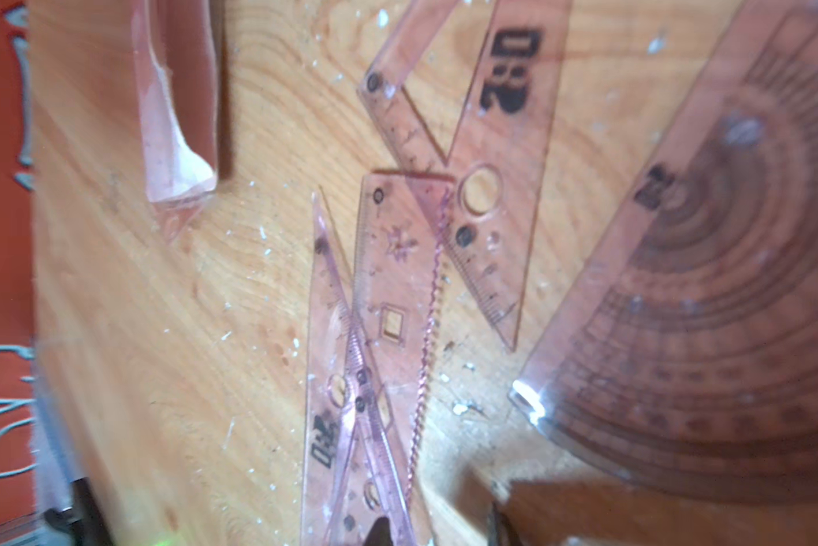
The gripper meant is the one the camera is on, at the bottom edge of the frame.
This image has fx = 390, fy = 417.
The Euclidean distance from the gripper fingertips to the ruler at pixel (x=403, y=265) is 0.066 m.
